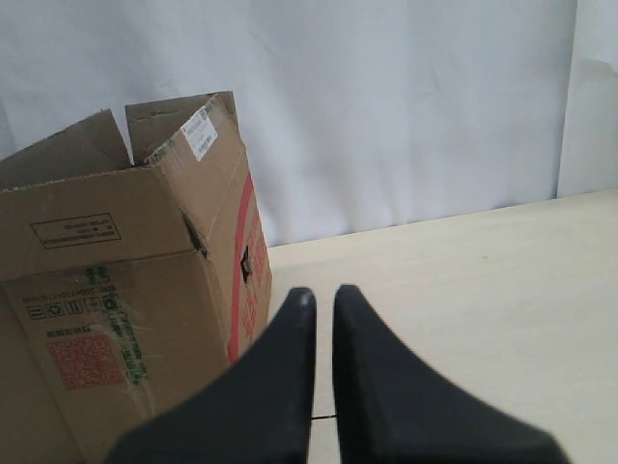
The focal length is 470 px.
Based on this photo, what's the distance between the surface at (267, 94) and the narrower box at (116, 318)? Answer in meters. 0.41 meters
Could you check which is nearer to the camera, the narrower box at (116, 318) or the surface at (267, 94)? the narrower box at (116, 318)
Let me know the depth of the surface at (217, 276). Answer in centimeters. 35 centimeters
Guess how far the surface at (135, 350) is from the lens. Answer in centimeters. 36 centimeters
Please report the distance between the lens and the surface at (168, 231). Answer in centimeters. 32 centimeters
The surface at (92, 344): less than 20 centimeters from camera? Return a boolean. false
